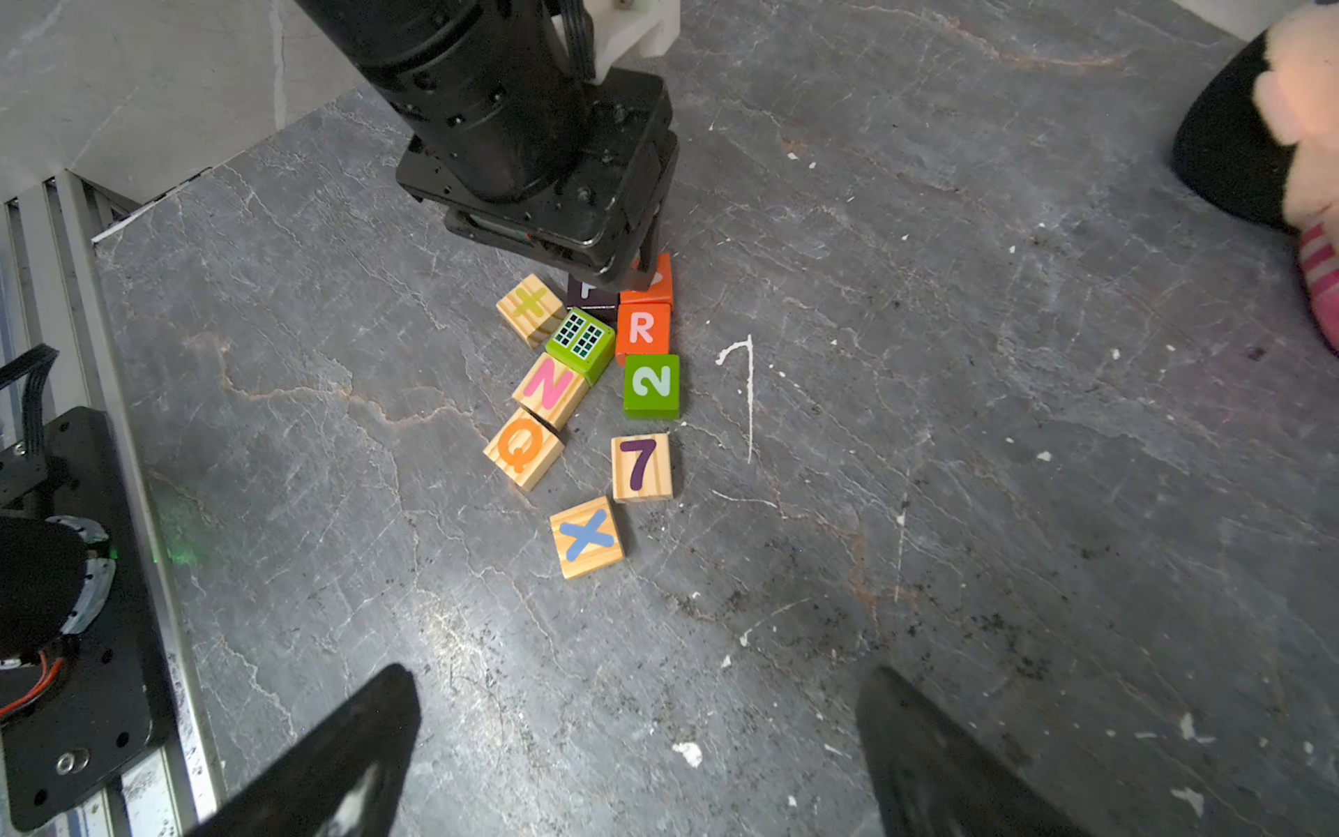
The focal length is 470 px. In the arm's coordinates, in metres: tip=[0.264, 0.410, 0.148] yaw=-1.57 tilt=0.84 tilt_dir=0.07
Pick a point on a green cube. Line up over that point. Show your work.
Green cube: pixel (653, 370)
Where the gripper would land: (668, 648)
Offset right in the picture ≈ -0.008 m
Offset up in the picture ≈ 0.126 m
Picture right, in the arm's axes = (cos(yaw), sin(yaw)) = (cos(-1.57), sin(-1.57)) = (0.001, -1.000)
Picture up, in the arm's axes = (-sin(yaw), cos(yaw)) = (1.000, 0.001)
Move = offset right × picture right + offset up × picture up = -0.008 × (0.001, -1.000) + 0.126 × (1.000, 0.001) = (0.126, 0.008) m
Target = tip + move = (0.264, 0.410) + (0.126, 0.008) = (0.390, 0.418) m
Distance to move = √(0.126² + 0.008²) = 0.126 m
Already lined up (within 0.02 m)? 0.126 ≥ 0.02, so no
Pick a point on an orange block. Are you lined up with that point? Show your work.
Orange block: pixel (644, 321)
Where the gripper would land: (668, 648)
Offset right in the picture ≈ -0.013 m
Offset up in the picture ≈ 0.154 m
Picture right, in the arm's axes = (cos(yaw), sin(yaw)) = (cos(-1.57), sin(-1.57)) = (0.001, -1.000)
Picture up, in the arm's axes = (-sin(yaw), cos(yaw)) = (1.000, 0.001)
Move = offset right × picture right + offset up × picture up = -0.013 × (0.001, -1.000) + 0.154 × (1.000, 0.001) = (0.154, 0.013) m
Target = tip + move = (0.264, 0.410) + (0.154, 0.013) = (0.418, 0.423) m
Distance to move = √(0.154² + 0.013²) = 0.155 m
Lined up (within 0.02 m)? 0.155 ≥ 0.02, so no
